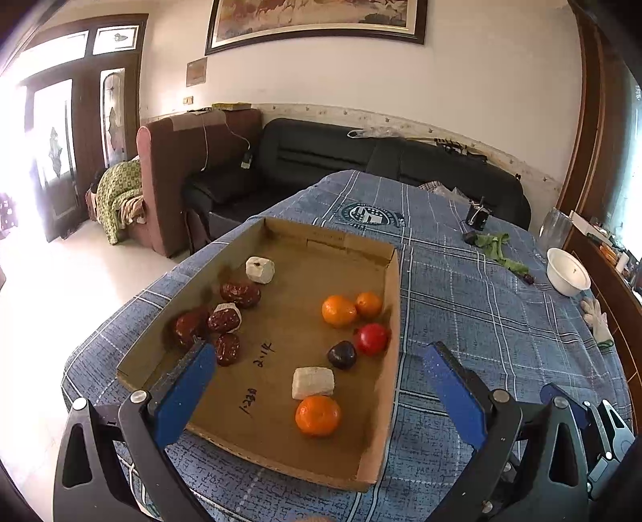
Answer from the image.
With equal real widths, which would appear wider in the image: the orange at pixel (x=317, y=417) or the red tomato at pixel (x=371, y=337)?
the orange
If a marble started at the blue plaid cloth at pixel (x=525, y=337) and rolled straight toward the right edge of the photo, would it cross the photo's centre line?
no
